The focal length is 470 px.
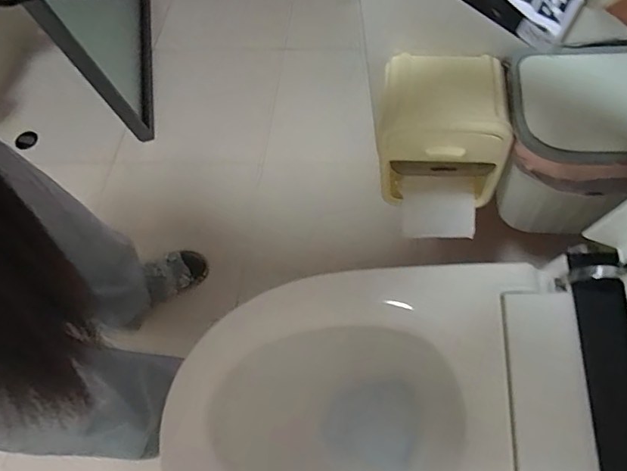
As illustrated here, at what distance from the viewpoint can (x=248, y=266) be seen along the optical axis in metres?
1.236

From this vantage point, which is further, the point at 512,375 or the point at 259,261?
the point at 259,261

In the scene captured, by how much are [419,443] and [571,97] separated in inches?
21.35

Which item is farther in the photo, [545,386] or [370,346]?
[370,346]

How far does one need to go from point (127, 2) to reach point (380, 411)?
4.159ft

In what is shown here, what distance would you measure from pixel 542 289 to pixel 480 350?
10.8cm

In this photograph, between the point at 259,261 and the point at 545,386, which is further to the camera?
the point at 259,261

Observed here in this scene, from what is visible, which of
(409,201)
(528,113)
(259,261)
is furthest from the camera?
(259,261)

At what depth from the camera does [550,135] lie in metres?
0.493

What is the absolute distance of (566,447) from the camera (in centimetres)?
49.3

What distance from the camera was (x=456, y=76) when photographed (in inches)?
21.76

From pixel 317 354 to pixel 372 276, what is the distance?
0.773 feet

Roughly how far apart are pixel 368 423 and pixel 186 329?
0.536 meters

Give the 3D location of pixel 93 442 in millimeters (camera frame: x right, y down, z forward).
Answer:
(-271, 260, 672)

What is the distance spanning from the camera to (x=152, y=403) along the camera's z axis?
77.5 cm

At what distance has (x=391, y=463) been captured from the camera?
720 mm

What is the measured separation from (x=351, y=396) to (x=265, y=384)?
139 millimetres

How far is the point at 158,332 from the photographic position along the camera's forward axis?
3.696 feet

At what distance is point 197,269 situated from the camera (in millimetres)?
1134

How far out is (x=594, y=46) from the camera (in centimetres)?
52.3

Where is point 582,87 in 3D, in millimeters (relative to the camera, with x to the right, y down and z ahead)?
(301, -165, 482)

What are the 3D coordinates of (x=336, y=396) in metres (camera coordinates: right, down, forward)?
(0.041, 0.256, 0.779)

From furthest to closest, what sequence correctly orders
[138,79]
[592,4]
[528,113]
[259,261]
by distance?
[138,79] > [259,261] > [528,113] > [592,4]
